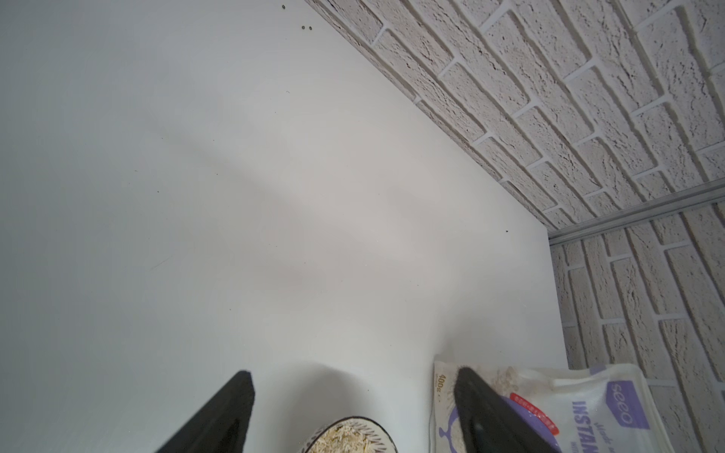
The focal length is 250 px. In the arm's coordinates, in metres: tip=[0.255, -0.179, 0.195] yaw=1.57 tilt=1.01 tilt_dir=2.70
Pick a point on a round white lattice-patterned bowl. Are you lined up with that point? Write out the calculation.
Round white lattice-patterned bowl: pixel (371, 430)
Going straight down, the gripper lands at: (247, 359)
Offset right in the picture ≈ 0.104 m
Offset up in the picture ≈ -0.055 m
Picture right, in the arm's axes = (cos(yaw), sin(yaw)) = (cos(1.57), sin(1.57)) = (0.001, 1.000)
Picture up, in the arm's axes = (-sin(yaw), cos(yaw)) = (-1.000, 0.001)
Move = offset right × picture right + offset up × picture up = 0.104 × (0.001, 1.000) + (-0.055) × (-1.000, 0.001) = (0.055, 0.104) m
New position = tip + move = (0.255, -0.179) + (0.055, 0.104) = (0.310, -0.075) m
Distance to move = √(0.055² + 0.104²) = 0.118 m
Lined up (within 0.02 m)? 0.118 ≥ 0.02, so no
